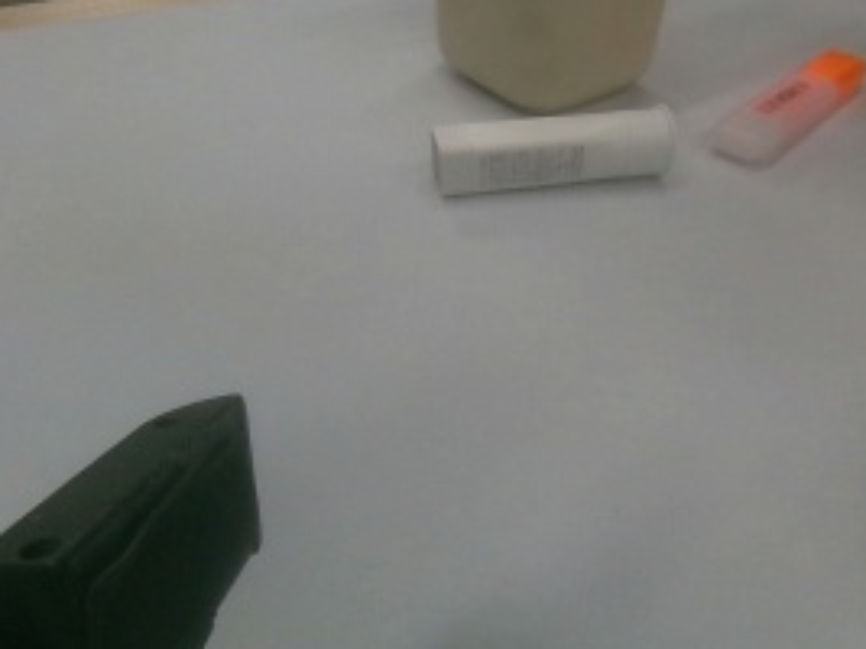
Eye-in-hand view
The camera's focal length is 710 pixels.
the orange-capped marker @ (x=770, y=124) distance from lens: 29 centimeters
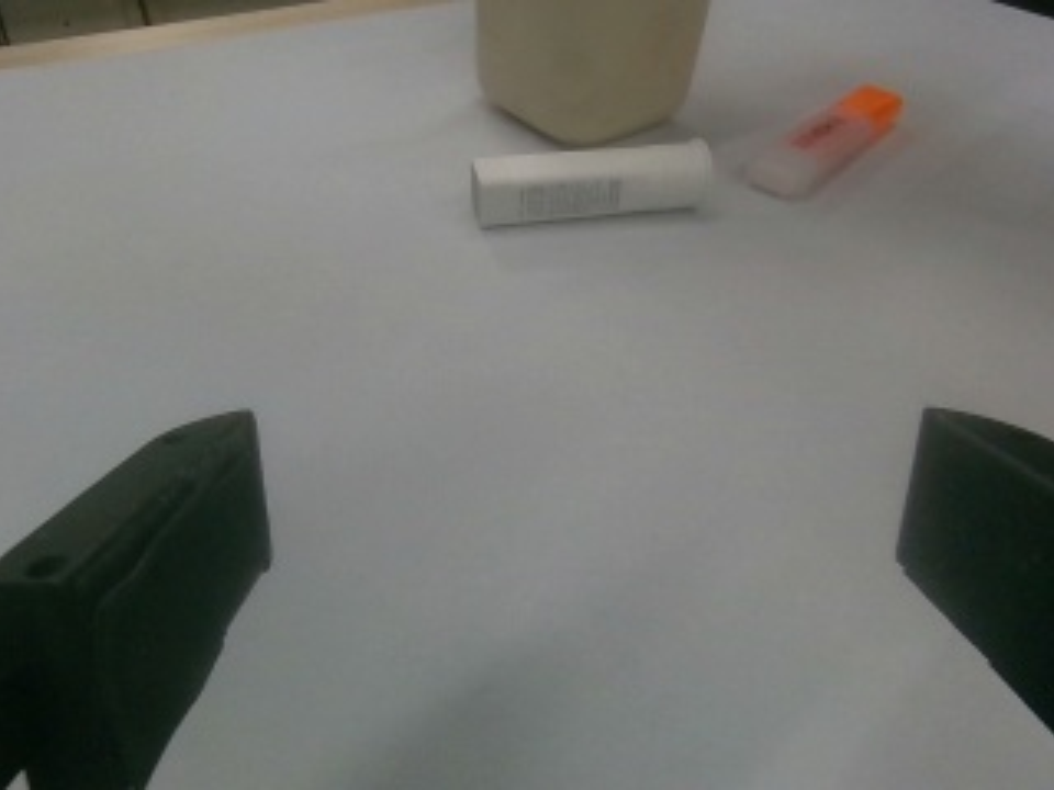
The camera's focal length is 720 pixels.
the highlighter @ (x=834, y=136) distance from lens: 31 centimeters
